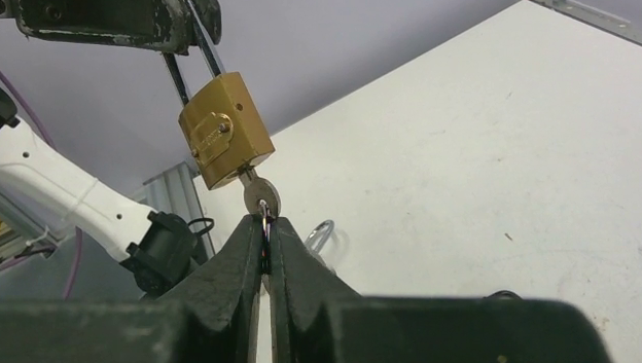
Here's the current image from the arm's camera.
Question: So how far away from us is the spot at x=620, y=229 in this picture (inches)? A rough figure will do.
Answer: 21

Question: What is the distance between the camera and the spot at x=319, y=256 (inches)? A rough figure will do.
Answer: 24

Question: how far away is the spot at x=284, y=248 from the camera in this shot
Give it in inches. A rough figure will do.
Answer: 4

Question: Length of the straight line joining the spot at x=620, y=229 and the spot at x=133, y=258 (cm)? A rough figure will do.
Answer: 55

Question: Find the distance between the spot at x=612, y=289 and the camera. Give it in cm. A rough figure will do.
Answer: 49

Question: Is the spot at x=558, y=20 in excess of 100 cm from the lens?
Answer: No

